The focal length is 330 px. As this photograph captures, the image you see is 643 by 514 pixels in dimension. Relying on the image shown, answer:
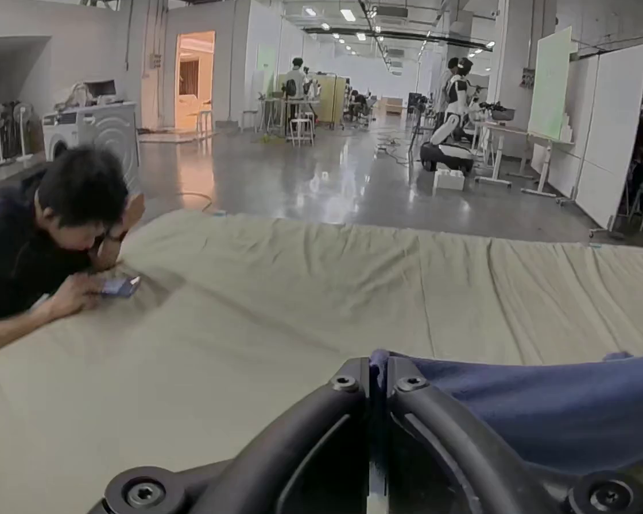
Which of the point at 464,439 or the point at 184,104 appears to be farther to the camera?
the point at 184,104

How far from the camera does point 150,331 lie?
0.582 metres

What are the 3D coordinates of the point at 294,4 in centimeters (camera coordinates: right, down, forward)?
(-87.8, -576.7, 608.9)

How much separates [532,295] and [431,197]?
100.51 inches

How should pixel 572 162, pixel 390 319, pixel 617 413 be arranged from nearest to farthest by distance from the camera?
pixel 617 413 → pixel 390 319 → pixel 572 162

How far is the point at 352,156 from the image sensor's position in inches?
182.55

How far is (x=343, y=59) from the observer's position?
6.278 meters

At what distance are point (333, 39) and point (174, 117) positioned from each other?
392.9 cm

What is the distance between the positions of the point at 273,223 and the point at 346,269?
361 millimetres

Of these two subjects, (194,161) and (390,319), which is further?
(194,161)

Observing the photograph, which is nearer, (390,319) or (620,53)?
(390,319)

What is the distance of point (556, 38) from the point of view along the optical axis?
2.644m

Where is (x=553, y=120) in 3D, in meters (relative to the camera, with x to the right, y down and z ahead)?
(2.702, -1.575, 2.938)

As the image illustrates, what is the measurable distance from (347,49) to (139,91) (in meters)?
4.632

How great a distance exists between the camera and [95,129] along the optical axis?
6.021ft

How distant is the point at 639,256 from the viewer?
2.727 feet

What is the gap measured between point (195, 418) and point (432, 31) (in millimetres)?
7855

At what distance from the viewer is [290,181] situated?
349.7cm

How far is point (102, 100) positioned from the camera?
197.9 centimetres

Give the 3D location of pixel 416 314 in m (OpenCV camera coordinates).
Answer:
(0.194, 0.123, 0.655)

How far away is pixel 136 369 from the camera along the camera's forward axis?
0.496m

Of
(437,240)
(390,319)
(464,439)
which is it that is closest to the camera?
(464,439)

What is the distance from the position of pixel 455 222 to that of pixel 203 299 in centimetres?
230.0
